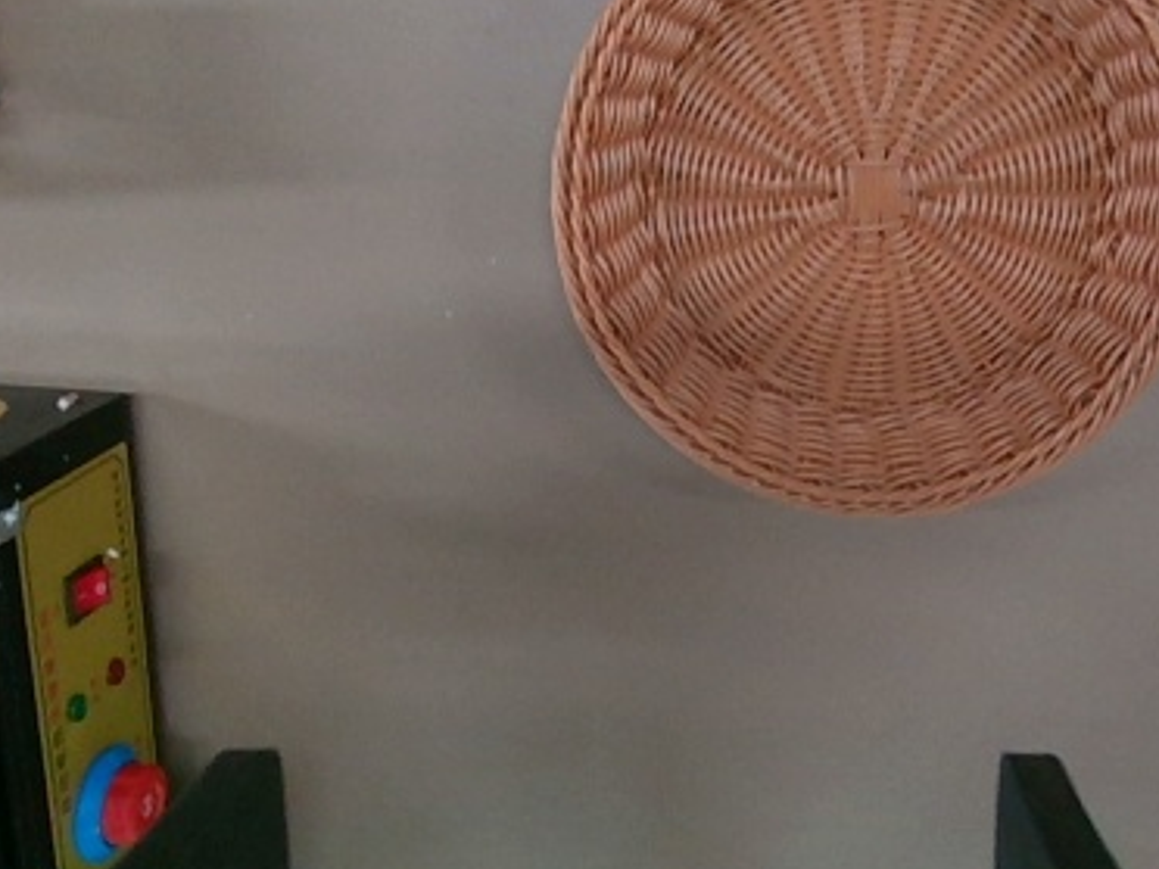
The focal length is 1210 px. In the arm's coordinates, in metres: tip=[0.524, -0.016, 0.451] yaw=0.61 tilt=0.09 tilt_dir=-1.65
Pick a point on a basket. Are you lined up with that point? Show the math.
Basket: at (886, 182)
Where the gripper would land: (761, 282)
Offset right in the image ≈ 0.059 m
Offset up in the image ≈ 0.048 m
Image right, in the arm's axes = (cos(yaw), sin(yaw)) = (cos(0.61), sin(0.61)) = (0.820, 0.573)
Image up, in the arm's axes = (-sin(yaw), cos(yaw)) = (-0.573, 0.820)
Move = offset right × image right + offset up × image up = 0.059 × (0.820, 0.573) + 0.048 × (-0.573, 0.820) = (0.021, 0.073) m
New position = tip + move = (0.524, -0.016) + (0.021, 0.073) = (0.545, 0.057) m
Length of the move = √(0.021² + 0.073²) = 0.076 m
Lined up (within 0.02 m)? 0.076 ≥ 0.02, so no
